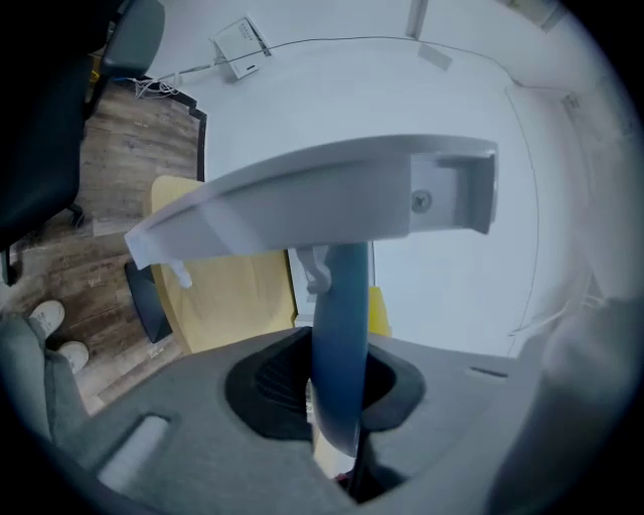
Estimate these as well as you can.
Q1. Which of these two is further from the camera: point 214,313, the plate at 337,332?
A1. Point 214,313.

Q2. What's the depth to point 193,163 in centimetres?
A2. 72.4 cm.

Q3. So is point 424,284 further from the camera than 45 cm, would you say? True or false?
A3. True.

